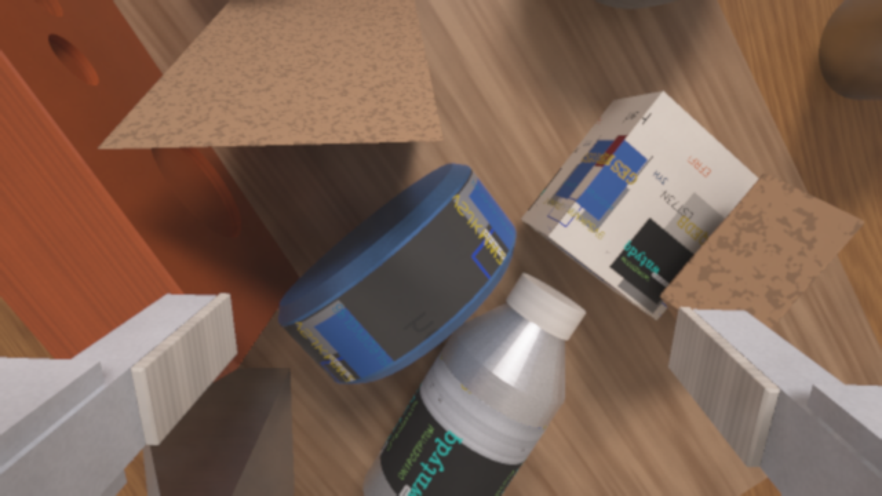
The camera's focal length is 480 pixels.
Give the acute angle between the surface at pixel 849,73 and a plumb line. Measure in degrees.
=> 4°.
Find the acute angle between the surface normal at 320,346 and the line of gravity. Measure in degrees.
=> 43°.
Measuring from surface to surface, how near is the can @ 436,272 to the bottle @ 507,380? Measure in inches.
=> 0.8 inches.
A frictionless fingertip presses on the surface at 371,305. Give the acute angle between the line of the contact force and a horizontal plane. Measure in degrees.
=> 81°.
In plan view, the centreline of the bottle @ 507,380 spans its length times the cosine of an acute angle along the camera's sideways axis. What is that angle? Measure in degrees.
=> 59°.
